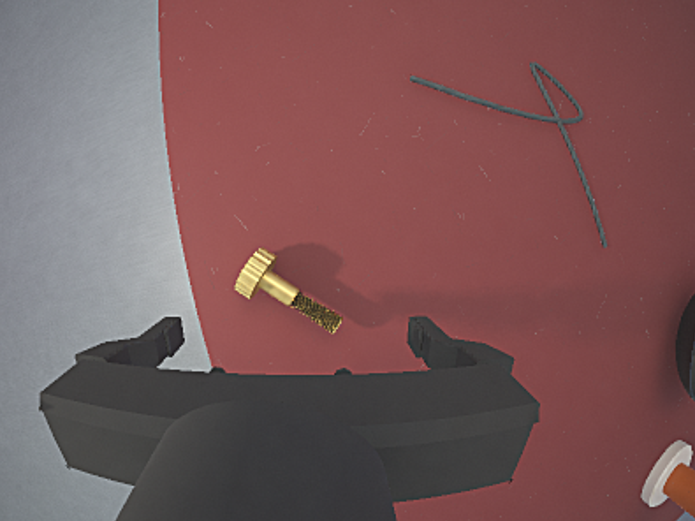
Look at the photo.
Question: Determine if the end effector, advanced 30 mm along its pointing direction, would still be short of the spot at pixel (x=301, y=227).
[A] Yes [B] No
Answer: [A]

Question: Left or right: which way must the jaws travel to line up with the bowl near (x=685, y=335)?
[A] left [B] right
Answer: [B]

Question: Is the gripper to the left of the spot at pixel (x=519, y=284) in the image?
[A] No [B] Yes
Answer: [B]

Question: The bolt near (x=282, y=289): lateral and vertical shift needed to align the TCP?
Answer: 8 mm left, then 7 mm up

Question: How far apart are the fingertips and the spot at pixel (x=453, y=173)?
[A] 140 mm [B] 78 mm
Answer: [A]

